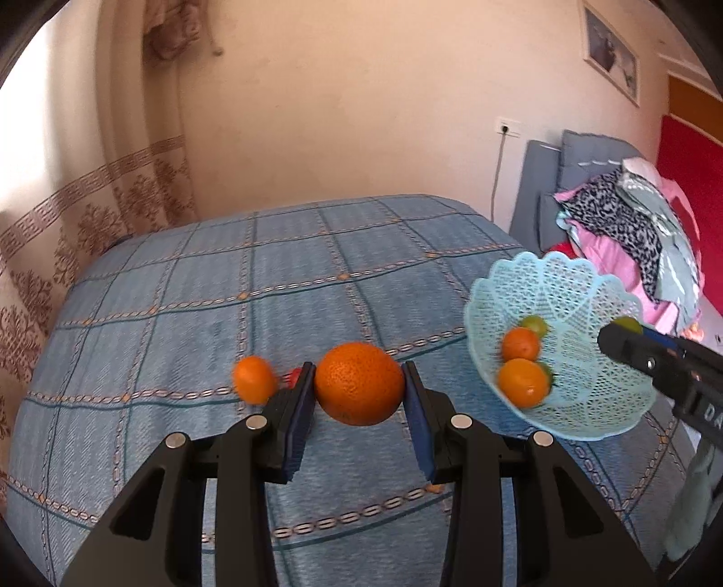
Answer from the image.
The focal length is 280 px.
[INFO] camera range to the big orange at <359, 384>: 10 centimetres
[INFO] camera depth of pixel <157, 184>: 58 centimetres
[INFO] 3D distance between the small orange at <254, 378> and the big orange at <359, 384>: 12 centimetres
[INFO] depth at the basket at <574, 294>: 24 centimetres
[INFO] the small orange at <254, 378> distance from viewpoint: 19 centimetres
[INFO] line length the green fruit at <534, 325> to the basket at <574, 294>: 8 centimetres
[INFO] which farther the green fruit at <534, 325> vs pixel <293, 218>: pixel <293, 218>
[INFO] viewer distance to the blue checked bedspread at <204, 289>: 31 centimetres
